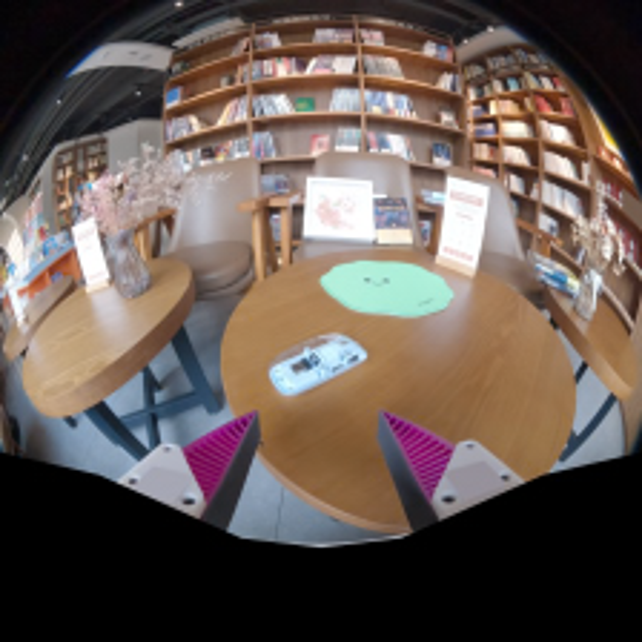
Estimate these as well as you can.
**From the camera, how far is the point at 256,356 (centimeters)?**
30.4 centimeters

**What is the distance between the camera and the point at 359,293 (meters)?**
0.425 meters

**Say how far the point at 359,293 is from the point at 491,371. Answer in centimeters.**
24.9 centimeters

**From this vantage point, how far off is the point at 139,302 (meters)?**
0.423 meters

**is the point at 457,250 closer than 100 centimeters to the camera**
Yes

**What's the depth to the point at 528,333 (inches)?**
12.8 inches

